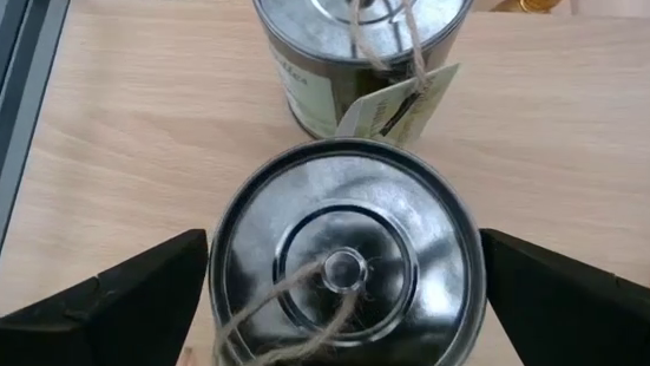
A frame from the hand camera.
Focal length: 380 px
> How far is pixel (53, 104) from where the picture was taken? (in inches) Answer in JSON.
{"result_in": 9}
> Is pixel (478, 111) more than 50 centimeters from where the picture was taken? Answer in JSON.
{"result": false}
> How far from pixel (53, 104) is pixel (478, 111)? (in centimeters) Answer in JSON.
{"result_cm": 24}
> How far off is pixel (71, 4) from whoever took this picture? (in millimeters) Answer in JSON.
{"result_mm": 231}
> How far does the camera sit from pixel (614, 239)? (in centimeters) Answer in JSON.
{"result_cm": 19}
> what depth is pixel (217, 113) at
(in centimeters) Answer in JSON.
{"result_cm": 21}
